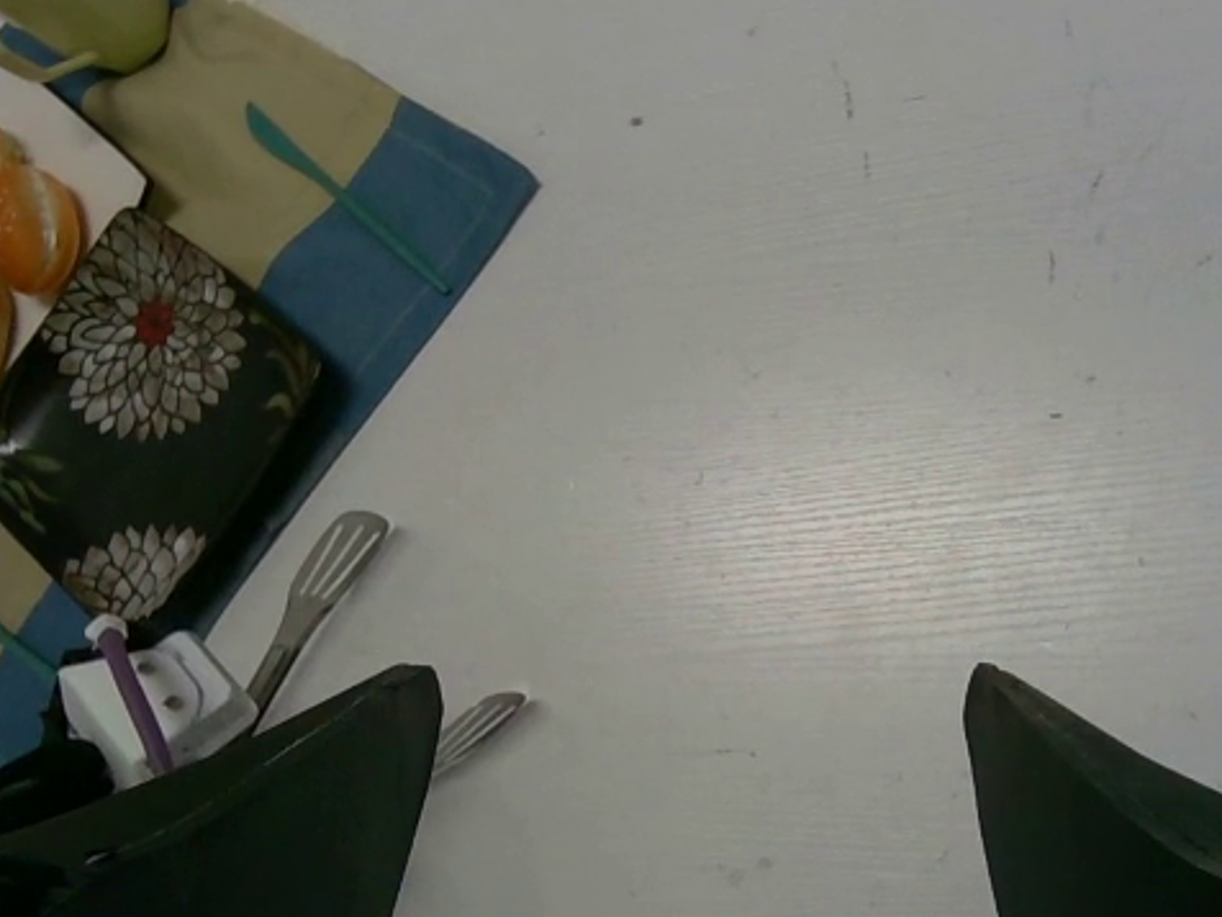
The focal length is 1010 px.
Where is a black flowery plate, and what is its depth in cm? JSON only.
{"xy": [116, 448], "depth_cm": 57.3}
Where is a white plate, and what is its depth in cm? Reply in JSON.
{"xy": [32, 114], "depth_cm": 62.2}
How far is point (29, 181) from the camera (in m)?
0.580
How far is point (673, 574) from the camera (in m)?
0.479
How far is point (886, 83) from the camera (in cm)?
48.6
